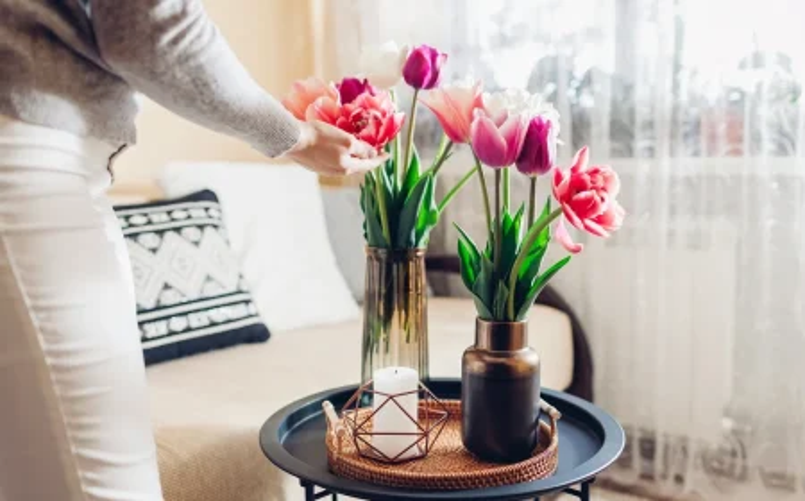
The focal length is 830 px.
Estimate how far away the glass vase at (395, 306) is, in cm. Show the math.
Endpoints: (368, 246), (367, 381)
Real size ~ 18.7 cm
Size in pixels = sqrt((368 - 367)**2 + (381 - 246)**2) = 135 px
Depth = focal length * real size / size in pixels = 830 * 18.7 / 135 = 115.0 cm
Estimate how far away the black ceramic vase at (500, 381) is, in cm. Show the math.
Endpoints: (500, 321), (500, 463)
Real size ~ 17.3 cm
Size in pixels = 463 - 321 = 142 px
Depth = focal length * real size / size in pixels = 830 * 17.3 / 142 = 101.1 cm
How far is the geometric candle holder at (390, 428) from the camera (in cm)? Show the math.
Endpoints: (340, 418), (449, 418)
Real size ~ 13.7 cm
Size in pixels = 449 - 340 = 109 px
Depth = focal length * real size / size in pixels = 830 * 13.7 / 109 = 104.3 cm
